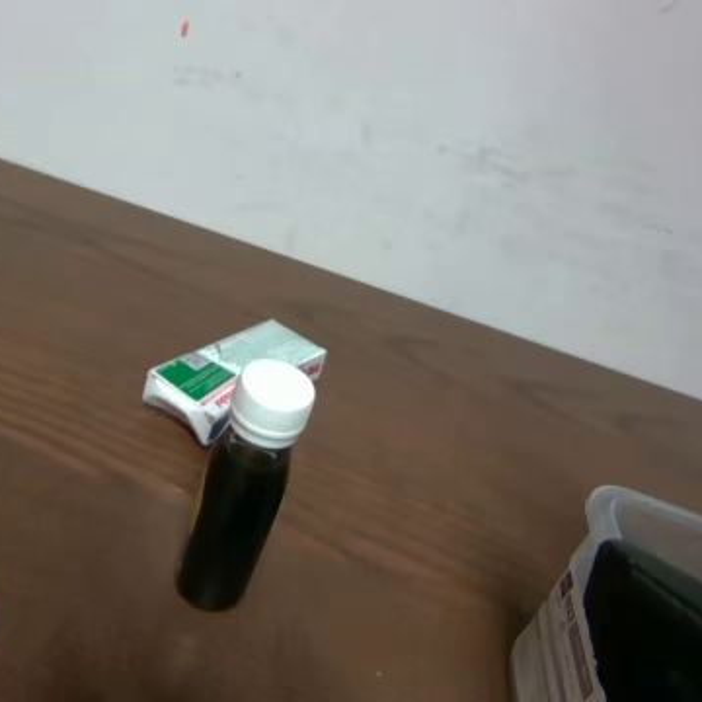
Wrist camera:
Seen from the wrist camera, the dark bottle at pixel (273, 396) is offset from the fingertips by 1 mm to the right.
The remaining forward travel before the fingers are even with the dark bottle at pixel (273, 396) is 129 mm.
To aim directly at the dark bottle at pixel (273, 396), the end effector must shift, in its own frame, down.
